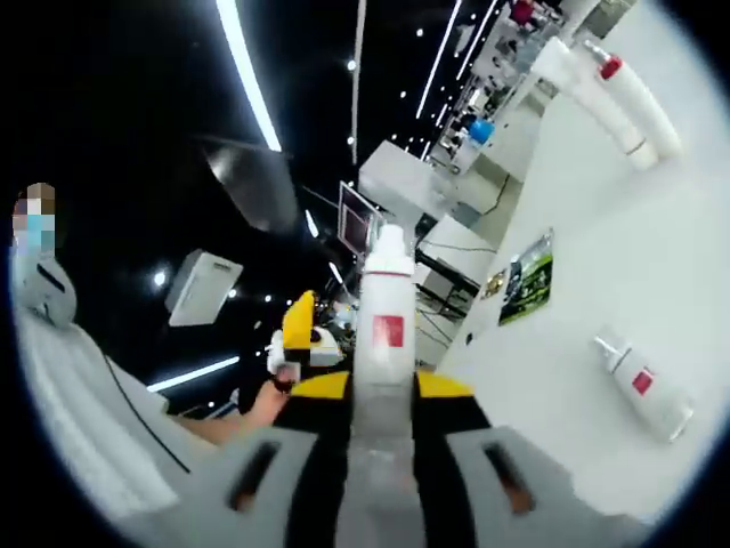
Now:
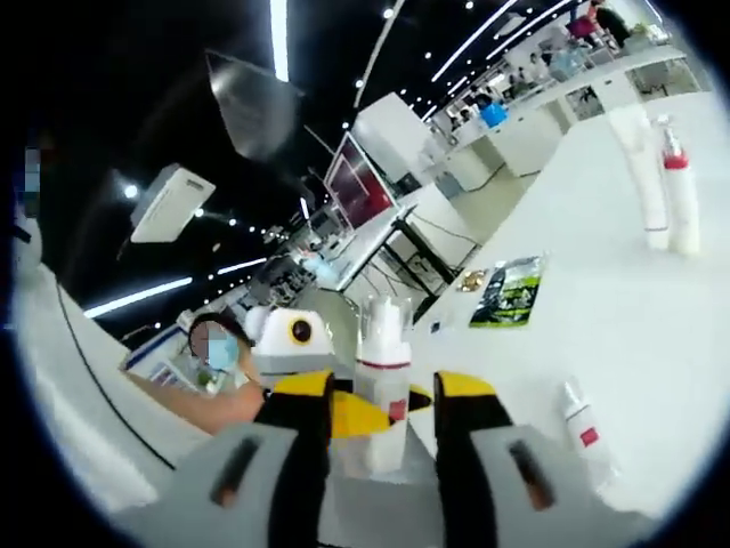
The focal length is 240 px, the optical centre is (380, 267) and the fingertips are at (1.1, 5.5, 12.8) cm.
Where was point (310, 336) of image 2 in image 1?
[321, 340]
